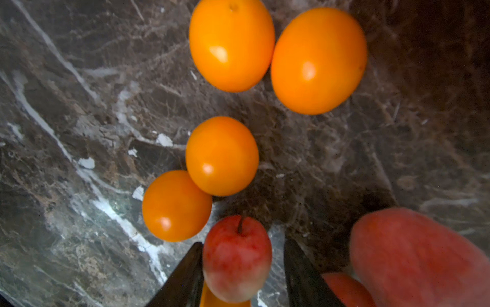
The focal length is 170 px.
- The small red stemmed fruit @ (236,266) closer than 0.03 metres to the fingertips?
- yes
